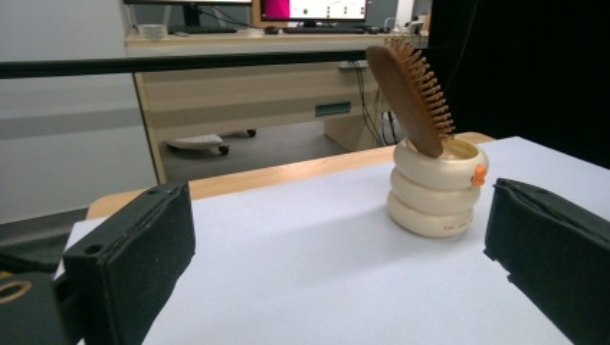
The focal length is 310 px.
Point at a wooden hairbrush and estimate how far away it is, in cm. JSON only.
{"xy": [399, 66], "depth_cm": 27.0}
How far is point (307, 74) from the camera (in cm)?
152.3
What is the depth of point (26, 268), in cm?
106.1
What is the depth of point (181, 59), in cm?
99.1
